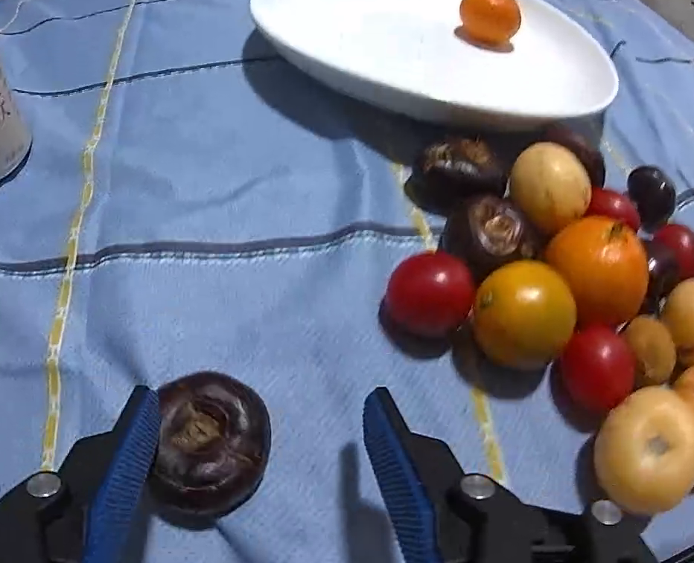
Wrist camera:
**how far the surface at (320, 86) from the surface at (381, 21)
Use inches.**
4.0 inches.

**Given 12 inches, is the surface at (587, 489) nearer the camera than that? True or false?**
True.

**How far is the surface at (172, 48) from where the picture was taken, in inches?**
11.3 inches.

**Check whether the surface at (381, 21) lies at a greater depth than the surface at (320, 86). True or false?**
True.

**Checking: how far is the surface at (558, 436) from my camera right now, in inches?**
5.8 inches.

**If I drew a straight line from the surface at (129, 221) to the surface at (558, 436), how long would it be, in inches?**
7.8 inches.

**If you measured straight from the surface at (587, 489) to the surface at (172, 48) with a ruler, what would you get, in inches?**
14.1 inches.

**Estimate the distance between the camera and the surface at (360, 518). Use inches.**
5.0 inches.

